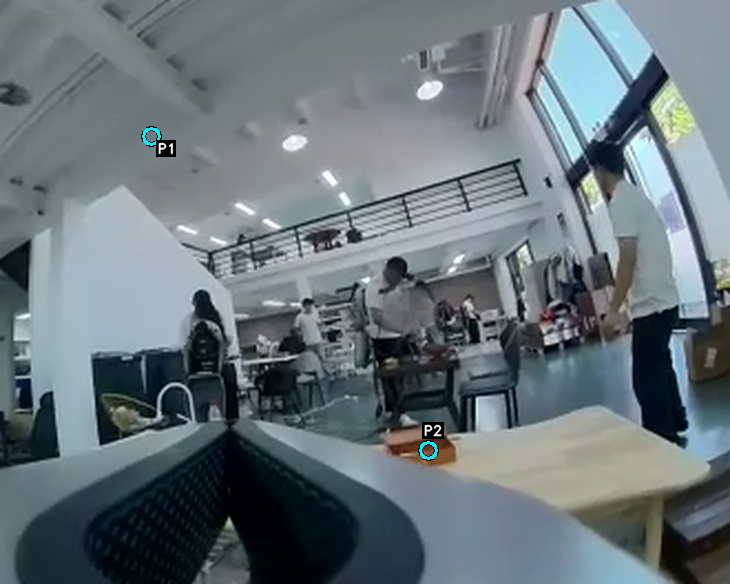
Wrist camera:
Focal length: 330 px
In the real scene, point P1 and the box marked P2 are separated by 2.35 metres, point to point.
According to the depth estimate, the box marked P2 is 1.30 metres from the camera.
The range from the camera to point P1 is 1.75 metres.
